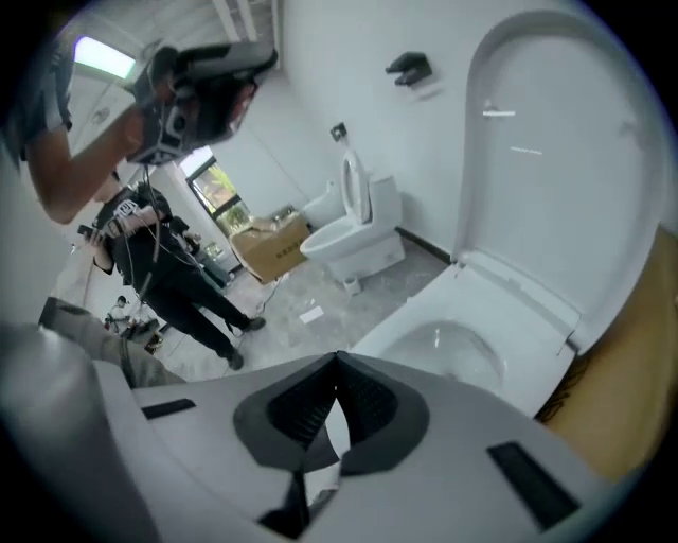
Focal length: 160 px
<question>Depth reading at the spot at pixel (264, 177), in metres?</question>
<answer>2.01</answer>
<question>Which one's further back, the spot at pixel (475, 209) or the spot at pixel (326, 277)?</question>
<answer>spot at pixel (326, 277)</answer>
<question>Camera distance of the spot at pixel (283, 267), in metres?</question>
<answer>1.72</answer>
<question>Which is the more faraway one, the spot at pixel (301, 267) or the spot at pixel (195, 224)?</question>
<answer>spot at pixel (195, 224)</answer>
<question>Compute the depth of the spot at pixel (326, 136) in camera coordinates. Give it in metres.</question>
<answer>1.58</answer>
